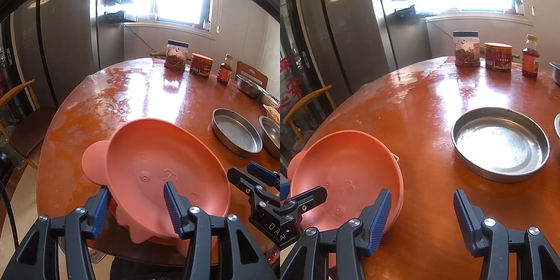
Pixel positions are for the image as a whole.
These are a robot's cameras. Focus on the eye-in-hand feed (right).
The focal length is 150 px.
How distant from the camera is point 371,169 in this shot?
17.2cm

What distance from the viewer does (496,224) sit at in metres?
0.07

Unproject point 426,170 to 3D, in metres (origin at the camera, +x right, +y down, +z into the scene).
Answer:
(0.008, 0.037, 0.185)

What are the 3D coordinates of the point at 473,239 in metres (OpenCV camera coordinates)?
(0.028, 0.051, 0.064)

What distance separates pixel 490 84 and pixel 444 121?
0.20 metres

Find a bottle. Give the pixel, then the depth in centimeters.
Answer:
(530, 58), 34.5 centimeters

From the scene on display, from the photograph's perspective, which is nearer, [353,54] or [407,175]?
[407,175]

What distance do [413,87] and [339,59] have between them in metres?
1.00

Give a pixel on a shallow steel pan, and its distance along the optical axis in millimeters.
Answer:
(500, 144), 194 millimeters

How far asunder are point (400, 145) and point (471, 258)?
0.581 ft

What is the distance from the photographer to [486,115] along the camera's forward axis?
233 mm

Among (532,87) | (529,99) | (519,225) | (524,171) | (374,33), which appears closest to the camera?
(519,225)

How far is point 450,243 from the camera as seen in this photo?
0.378 feet

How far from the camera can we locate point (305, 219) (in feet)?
0.40

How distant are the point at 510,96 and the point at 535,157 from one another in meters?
0.19

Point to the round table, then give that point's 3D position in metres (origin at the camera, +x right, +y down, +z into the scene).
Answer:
(426, 111), at (0.013, -0.054, 0.290)

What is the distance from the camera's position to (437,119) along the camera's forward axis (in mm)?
263

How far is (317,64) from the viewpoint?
1.14m

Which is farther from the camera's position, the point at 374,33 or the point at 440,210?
the point at 374,33

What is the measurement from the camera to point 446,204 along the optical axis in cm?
14.7
